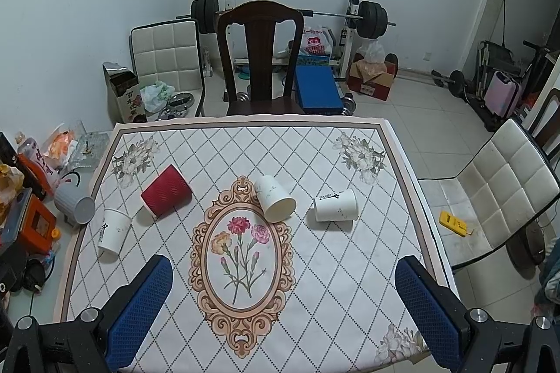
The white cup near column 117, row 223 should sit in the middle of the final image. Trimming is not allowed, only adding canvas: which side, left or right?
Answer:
Left.
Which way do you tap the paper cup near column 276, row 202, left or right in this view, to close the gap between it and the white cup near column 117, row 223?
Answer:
Left.
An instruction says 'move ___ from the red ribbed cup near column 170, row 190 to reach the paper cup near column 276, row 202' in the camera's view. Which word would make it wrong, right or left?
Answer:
Left.
